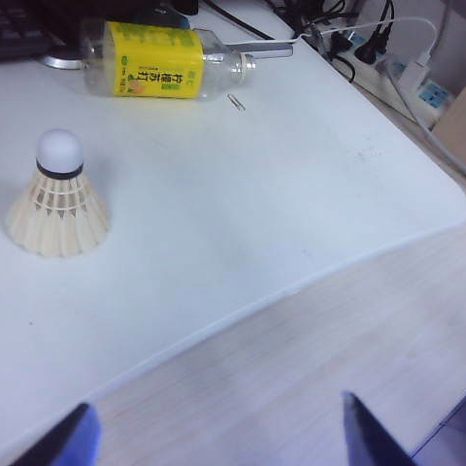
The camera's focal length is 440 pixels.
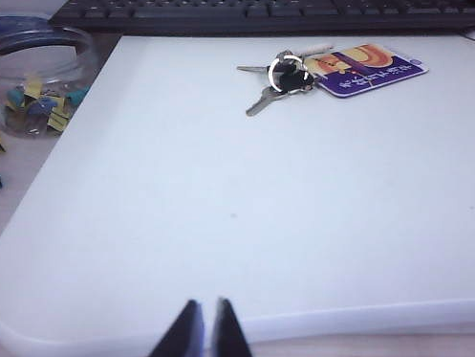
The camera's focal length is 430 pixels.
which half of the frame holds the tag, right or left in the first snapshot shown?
left
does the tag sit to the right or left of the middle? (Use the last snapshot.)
right
